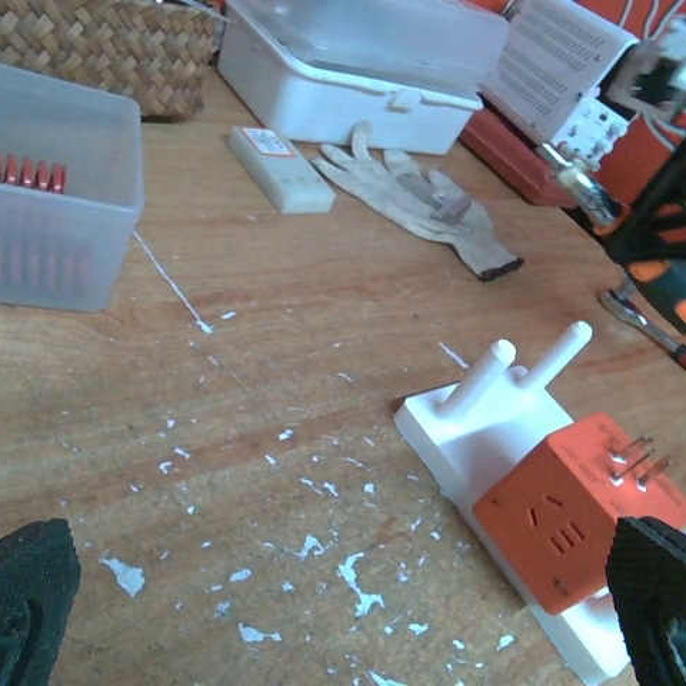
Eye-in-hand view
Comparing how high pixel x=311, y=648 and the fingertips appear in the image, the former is lower.
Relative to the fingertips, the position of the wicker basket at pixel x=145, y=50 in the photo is higher.
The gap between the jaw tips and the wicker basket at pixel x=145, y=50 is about 40.1 cm.
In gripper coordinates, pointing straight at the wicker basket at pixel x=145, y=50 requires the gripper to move up.
